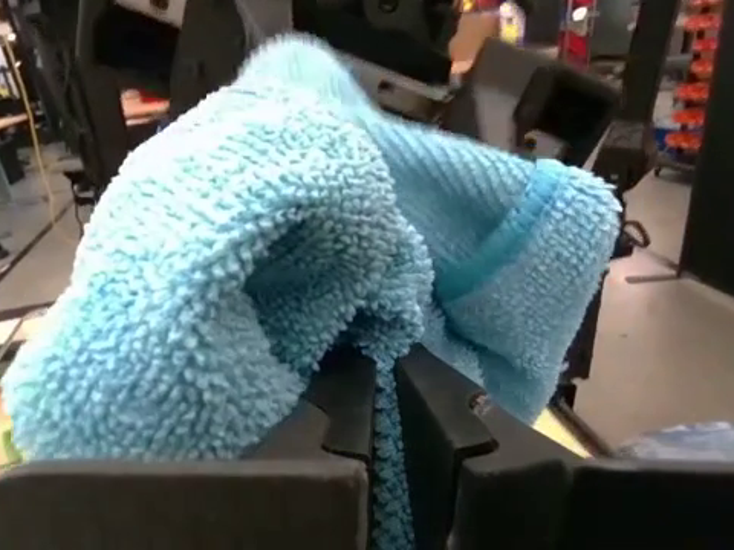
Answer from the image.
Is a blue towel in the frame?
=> yes
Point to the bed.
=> bed not visible
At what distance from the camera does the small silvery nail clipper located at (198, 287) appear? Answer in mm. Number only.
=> no small silvery nail clipper in view
